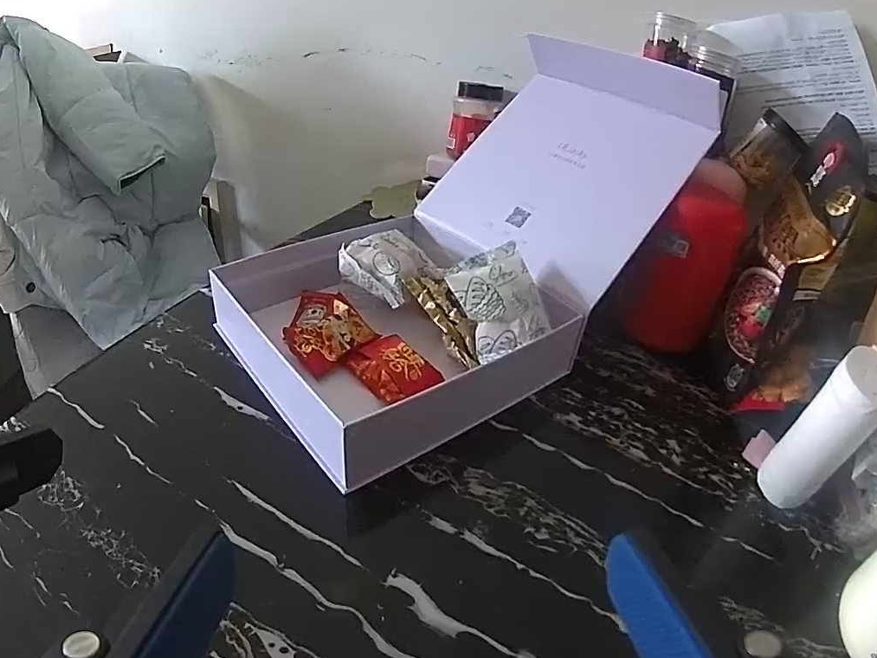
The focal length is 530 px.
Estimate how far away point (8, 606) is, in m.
0.233
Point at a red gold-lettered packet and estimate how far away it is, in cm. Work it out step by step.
Pixel: (383, 364)
Edges: (371, 391), (412, 348)
Span in the image = sqrt((412 - 371)**2 + (391 - 348)**2) = 59 px
Actual span ~ 4.4 cm
Depth = focal length * actual span / span in the image = 530 * 4.4 / 59 = 39.5 cm
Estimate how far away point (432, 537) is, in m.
0.312
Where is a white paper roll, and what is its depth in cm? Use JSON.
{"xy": [855, 400], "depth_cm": 25.2}
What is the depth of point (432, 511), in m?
0.327
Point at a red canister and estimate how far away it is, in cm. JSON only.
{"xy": [686, 259], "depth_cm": 41.3}
